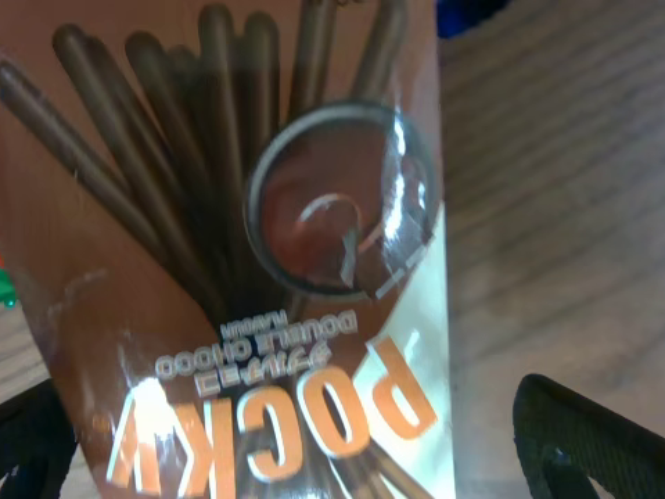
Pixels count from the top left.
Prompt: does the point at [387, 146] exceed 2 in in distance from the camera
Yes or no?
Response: yes

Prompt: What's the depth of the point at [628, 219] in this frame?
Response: roughly 4.2 in

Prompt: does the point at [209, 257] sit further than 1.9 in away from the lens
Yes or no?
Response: yes

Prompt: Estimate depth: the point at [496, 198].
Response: roughly 4.1 in

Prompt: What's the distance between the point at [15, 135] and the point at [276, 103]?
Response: roughly 1.4 in

